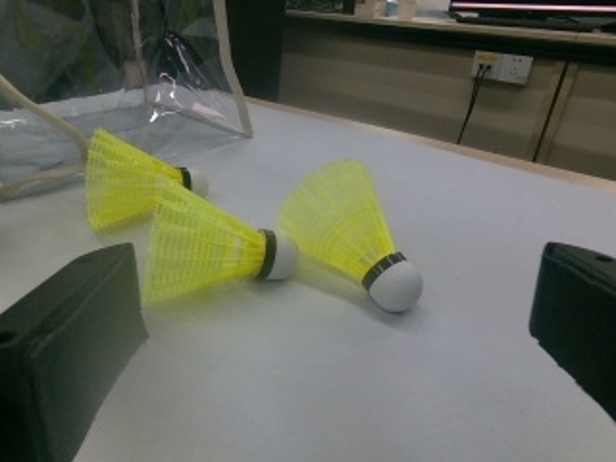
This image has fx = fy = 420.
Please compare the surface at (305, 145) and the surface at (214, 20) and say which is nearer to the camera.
That's the surface at (214, 20).
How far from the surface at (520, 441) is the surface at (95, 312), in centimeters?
Roughly 15.6 cm in a straight line.
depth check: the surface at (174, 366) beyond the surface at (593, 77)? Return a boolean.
false
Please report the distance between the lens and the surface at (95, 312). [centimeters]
Maybe 6.8 cm.
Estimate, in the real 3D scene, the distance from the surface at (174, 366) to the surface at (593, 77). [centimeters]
roughly 151.9 cm
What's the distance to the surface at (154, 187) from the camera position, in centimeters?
It's roughly 26.1 cm from the lens.
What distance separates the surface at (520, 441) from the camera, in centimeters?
The camera is 15.4 cm from the surface at (520, 441).
